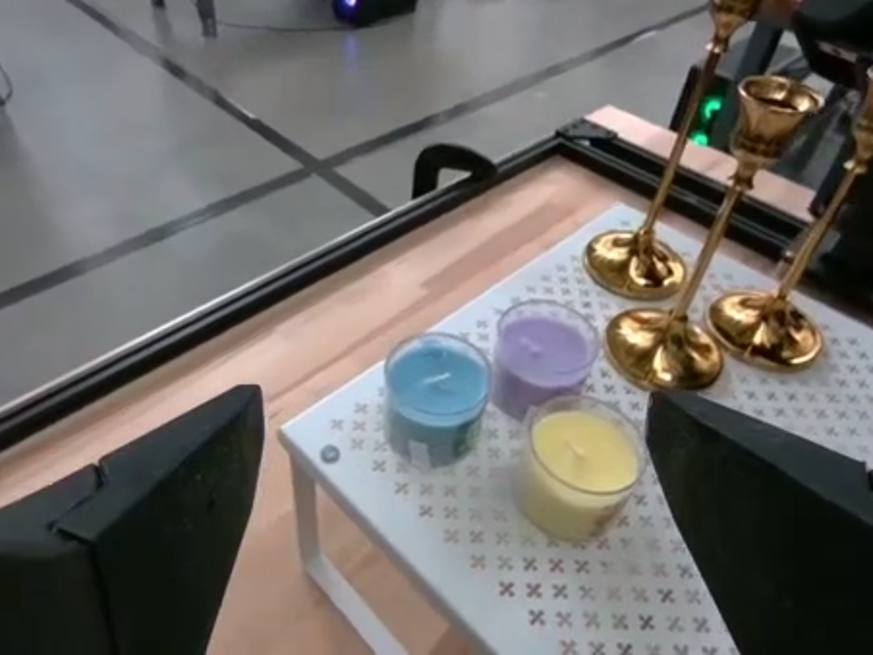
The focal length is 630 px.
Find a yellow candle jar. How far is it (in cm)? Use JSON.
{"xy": [582, 460], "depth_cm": 26.6}
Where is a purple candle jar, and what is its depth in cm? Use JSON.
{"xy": [549, 337], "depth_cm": 32.1}
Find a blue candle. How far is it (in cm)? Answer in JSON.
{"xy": [437, 371], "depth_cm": 30.0}
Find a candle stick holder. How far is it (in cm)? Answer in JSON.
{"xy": [634, 265], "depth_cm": 40.9}
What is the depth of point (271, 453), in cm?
48.5
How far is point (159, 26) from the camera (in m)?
3.42
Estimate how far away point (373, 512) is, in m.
0.29
